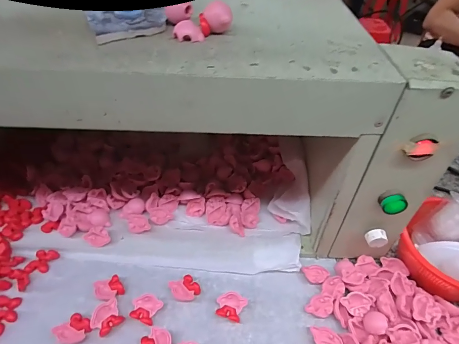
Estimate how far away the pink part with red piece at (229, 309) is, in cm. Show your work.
Edge pixels: (217, 298), (242, 309)
Physical size: about 3.6 cm
Size in the image = sqrt((242 - 217)^2 + (309 - 298)^2) = 27 px
Focal length: about 300 px
Distance = focal length * physical size / size in the image = 300 * 3.6 / 27 = 40.0 cm
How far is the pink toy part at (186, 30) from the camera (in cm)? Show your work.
Edge pixels: (173, 34), (203, 34)
Physical size: about 3.0 cm
Size in the image = 203 - 173 = 30 px
Distance = focal length * physical size / size in the image = 300 * 3.0 / 30 = 30.0 cm
